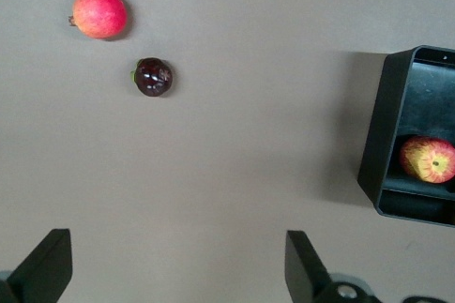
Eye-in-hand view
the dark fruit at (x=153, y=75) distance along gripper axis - 0.40 meters
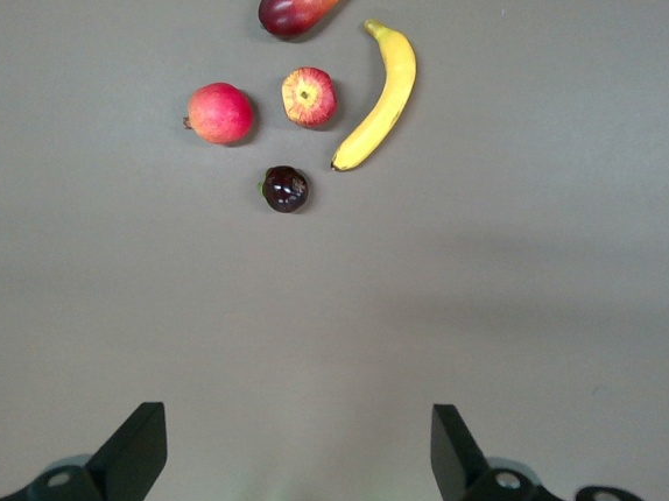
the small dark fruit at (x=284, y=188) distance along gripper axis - 0.43 meters
